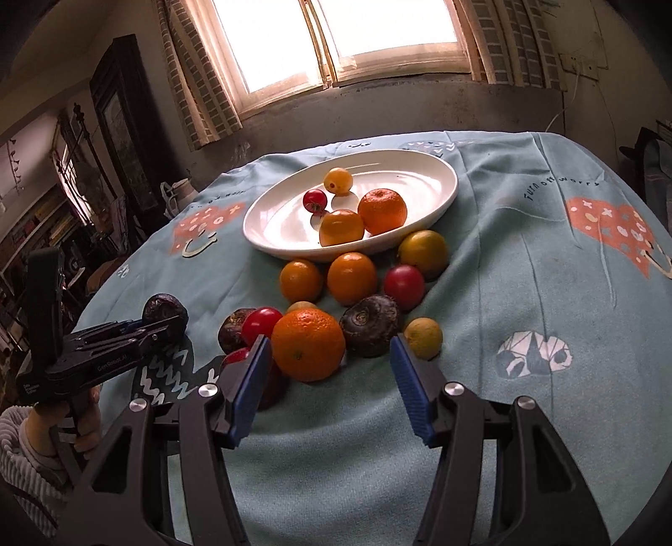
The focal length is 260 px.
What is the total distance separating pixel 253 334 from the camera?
0.534ft

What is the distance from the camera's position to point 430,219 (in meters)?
0.20

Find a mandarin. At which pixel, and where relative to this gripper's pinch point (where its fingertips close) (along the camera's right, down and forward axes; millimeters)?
(382, 210), offset (43, -93, 91)

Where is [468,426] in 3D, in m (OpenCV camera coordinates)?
(0.037, 0.042, 0.055)

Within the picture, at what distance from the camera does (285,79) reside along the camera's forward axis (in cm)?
89.6

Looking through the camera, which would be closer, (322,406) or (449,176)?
(322,406)

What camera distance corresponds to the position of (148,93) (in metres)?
0.98

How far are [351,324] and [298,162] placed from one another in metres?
0.42

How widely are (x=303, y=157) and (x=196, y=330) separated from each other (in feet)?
1.36

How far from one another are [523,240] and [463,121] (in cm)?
88.4

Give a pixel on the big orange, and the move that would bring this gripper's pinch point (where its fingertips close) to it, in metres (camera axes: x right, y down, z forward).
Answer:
(309,345), offset (-0.014, 0.002, 0.008)

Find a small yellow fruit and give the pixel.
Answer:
(338,179)

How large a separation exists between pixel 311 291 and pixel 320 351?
0.232ft

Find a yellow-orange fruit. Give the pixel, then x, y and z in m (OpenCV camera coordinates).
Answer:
(341, 227), at (0.007, -0.040, 0.217)

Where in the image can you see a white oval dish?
(269, 227)

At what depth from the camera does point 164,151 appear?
4.066 feet

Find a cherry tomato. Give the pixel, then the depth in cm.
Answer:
(315, 200), 30.2 cm

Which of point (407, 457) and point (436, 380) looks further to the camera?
point (407, 457)

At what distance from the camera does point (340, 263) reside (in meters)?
0.19

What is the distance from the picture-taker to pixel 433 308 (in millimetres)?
167

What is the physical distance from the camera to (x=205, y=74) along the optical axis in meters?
0.80

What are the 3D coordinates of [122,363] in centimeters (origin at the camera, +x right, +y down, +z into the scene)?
(-14.7, 6.2, 12.8)

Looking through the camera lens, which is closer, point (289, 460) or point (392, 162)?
point (289, 460)
